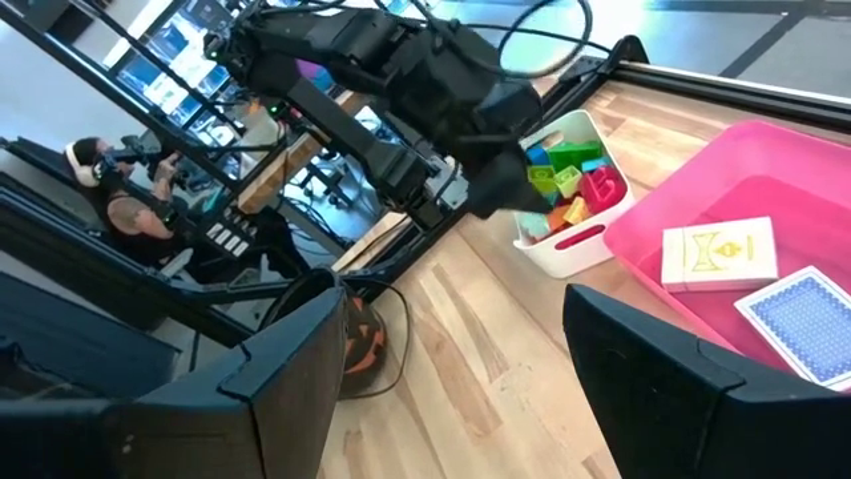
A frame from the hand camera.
The blue-backed card sits on which side of the fingers, left or right?
1: left
2: right
2: right
How far forward, along the gripper's axis, is the blue-backed card from the tips of the jaws?
1: 9.6cm
2: 20.6cm
3: 4.5cm
2: 20.6cm
